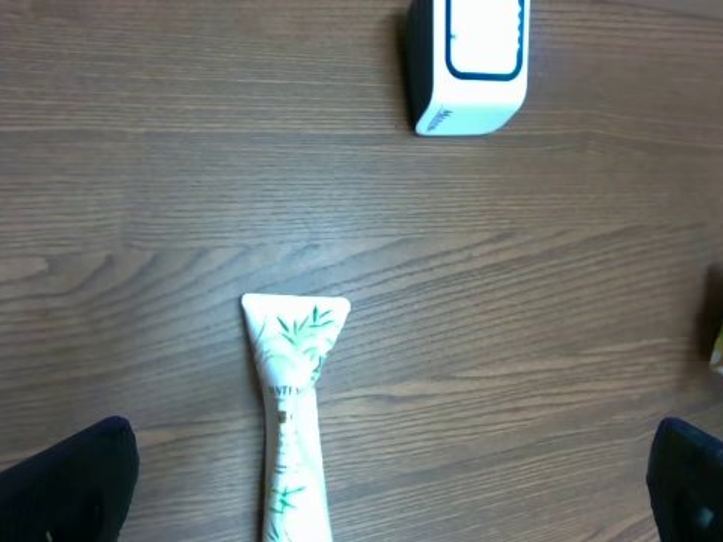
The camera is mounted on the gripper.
[INFO] remaining stroke from fingertips to the white Pantene tube located at (294,322): 23.5 centimeters.
[INFO] the white Pantene tube located at (294,322) lateral side vs the fingertips: Left.
